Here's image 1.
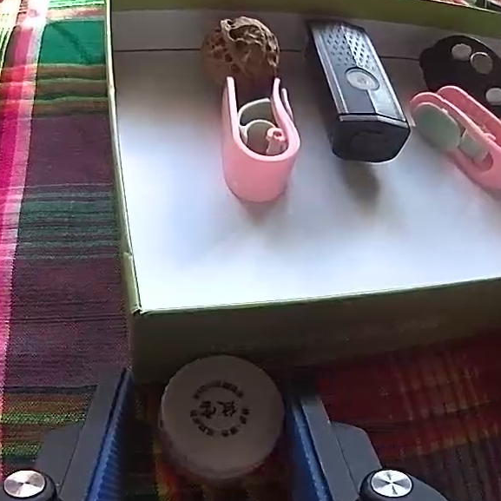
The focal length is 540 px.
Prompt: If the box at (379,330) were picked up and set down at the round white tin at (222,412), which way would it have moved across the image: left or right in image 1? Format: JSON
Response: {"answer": "left"}

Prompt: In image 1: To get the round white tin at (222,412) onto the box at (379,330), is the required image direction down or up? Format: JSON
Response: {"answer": "up"}

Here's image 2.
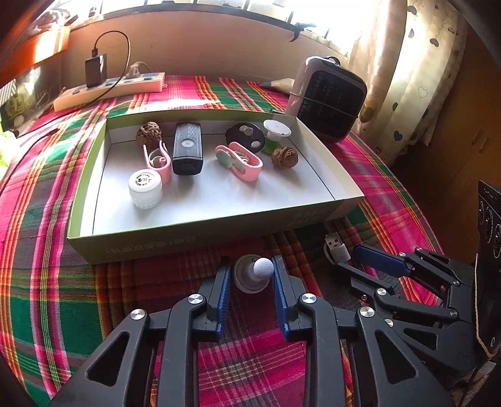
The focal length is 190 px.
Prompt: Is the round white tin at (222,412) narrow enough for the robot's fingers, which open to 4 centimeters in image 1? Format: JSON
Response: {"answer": true}

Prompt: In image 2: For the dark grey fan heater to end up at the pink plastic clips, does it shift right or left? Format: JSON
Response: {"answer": "left"}

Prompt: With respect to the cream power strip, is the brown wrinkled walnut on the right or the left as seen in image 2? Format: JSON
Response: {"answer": "right"}

